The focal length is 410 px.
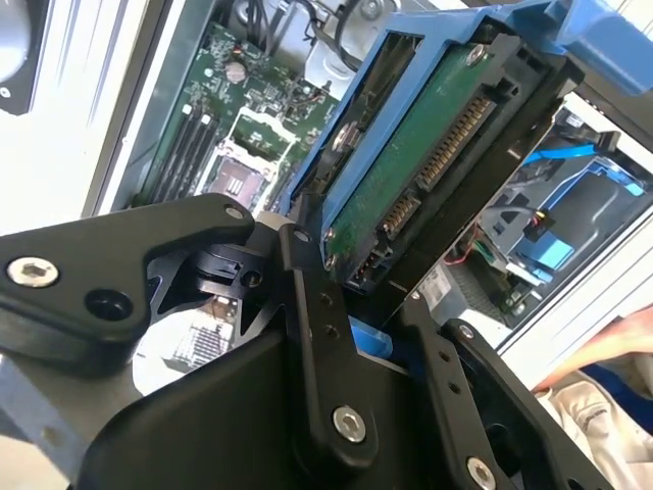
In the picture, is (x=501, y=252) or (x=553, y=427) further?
(x=501, y=252)

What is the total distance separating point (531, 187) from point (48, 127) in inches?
20.80

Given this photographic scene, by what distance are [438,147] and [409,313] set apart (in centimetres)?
4.7

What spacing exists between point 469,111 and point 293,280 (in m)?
0.057

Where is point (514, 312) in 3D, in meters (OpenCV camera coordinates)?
(0.201, 0.073, 0.425)

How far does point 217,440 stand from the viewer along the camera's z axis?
0.061m

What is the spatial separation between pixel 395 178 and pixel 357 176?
0.021 m

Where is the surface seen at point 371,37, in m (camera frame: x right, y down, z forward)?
(0.038, -0.168, 0.329)

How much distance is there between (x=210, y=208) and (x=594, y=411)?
109.5 cm

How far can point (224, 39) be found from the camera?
407 millimetres

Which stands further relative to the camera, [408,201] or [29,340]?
[408,201]

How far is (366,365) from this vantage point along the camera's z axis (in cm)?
9.3

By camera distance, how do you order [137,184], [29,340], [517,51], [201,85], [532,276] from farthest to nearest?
[137,184]
[201,85]
[532,276]
[517,51]
[29,340]

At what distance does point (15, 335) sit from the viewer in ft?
0.197

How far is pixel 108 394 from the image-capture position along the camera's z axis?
63 millimetres

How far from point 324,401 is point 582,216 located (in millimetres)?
427

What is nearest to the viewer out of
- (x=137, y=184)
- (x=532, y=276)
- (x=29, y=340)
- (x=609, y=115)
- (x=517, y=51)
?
(x=29, y=340)

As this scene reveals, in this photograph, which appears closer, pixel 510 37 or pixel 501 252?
pixel 510 37

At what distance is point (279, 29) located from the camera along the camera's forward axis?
41.8cm

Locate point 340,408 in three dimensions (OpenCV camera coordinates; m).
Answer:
(0.003, 0.028, 0.068)

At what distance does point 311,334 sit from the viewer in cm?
8.0

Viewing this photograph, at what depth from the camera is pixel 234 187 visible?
1.559 feet

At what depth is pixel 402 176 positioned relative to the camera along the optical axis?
0.108m
